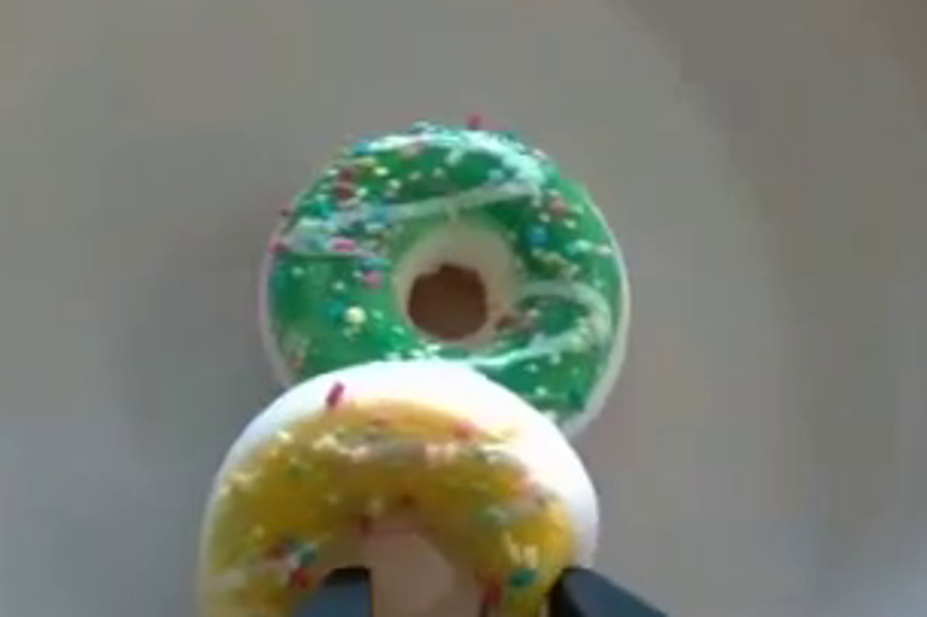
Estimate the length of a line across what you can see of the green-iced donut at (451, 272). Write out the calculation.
Real span ≈ 4.7 cm
Edge pixels: (274, 236), (624, 296)
Span in the image = √((624 − 274)² + (296 − 236)²) = 355 px
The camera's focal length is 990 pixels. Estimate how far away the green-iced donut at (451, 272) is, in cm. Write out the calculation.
Depth = focal length × real span ÷ span in the image = 990 × 4.7 ÷ 355 = 13.1 cm
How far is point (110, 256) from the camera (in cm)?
14.4
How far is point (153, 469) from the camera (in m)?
0.135
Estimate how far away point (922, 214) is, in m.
0.140
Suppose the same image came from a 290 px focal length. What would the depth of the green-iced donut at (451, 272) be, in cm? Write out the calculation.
Depth = focal length × real span ÷ span in the image = 290 × 4.7 ÷ 355 = 3.8 cm
